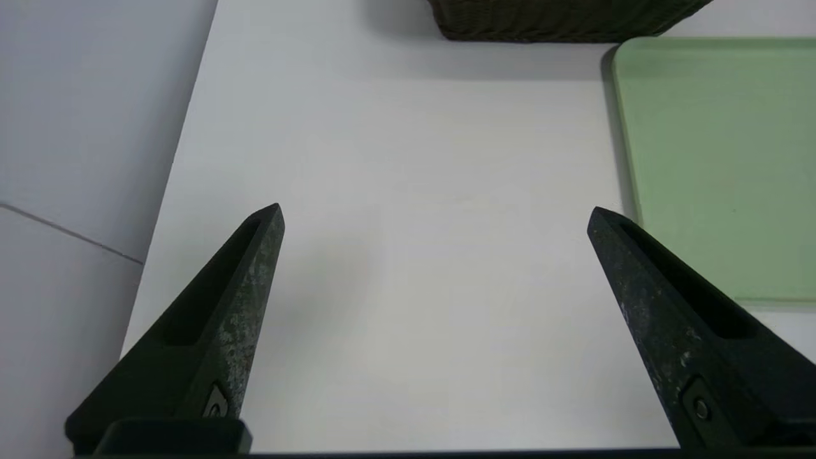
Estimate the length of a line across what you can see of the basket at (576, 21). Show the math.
True size ≈ 22.4 cm
Opposite edges: (436, 21), (679, 21)
Size in pixels = 679 − 436 = 243 px
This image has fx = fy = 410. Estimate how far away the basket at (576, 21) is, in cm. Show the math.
Depth = focal length × true size / size in pixels = 410 × 22.4 / 243 = 37.8 cm
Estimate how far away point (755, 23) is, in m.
0.422
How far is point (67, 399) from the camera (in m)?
0.325
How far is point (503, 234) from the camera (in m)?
0.354
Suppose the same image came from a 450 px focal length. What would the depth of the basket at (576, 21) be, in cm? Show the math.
Depth = focal length × true size / size in pixels = 450 × 22.4 / 243 = 41.5 cm
